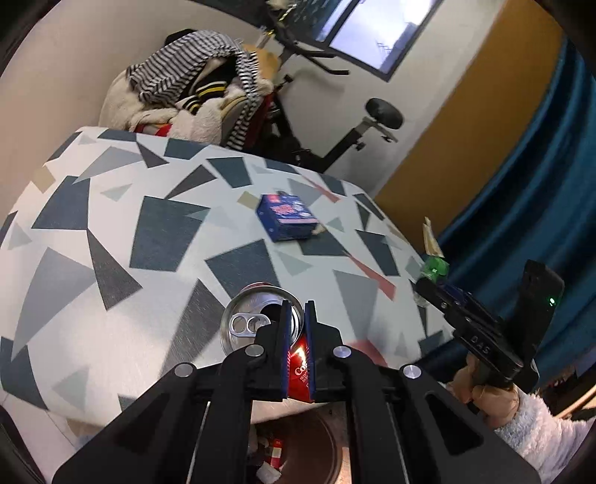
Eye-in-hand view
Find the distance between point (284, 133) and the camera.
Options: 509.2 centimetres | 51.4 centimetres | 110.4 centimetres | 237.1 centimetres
110.4 centimetres
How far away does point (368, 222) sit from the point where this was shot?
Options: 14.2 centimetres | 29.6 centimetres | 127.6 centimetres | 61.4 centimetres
61.4 centimetres
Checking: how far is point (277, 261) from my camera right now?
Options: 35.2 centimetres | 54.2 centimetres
35.2 centimetres
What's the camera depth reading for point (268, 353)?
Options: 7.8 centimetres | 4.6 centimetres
7.8 centimetres
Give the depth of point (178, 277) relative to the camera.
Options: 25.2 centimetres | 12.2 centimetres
25.2 centimetres
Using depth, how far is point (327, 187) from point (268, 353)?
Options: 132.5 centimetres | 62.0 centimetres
62.0 centimetres
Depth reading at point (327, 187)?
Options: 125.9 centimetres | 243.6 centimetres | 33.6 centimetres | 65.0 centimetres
65.0 centimetres
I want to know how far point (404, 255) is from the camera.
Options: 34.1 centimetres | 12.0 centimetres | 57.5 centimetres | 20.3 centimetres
57.5 centimetres
